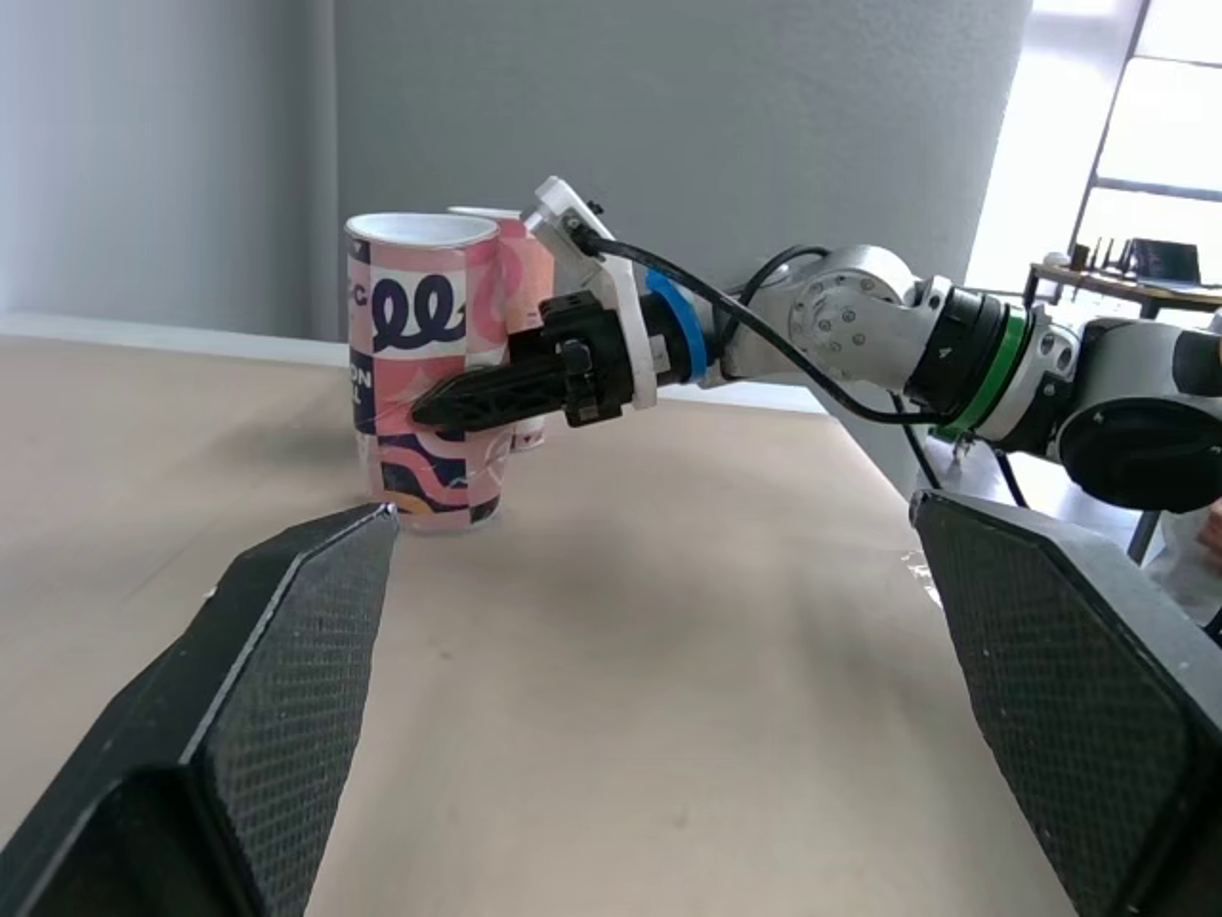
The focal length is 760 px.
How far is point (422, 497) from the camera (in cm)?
36.7
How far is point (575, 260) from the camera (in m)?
0.347
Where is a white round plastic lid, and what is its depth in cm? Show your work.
Pixel: (396, 234)
Edge pixels: (346, 231), (497, 231)
Apparent size = 497 - 346 = 151 px
True size: about 6.7 cm
Distance = focal length * true size / apparent size = 760 * 6.7 / 151 = 33.7 cm
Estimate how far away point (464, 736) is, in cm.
24.3
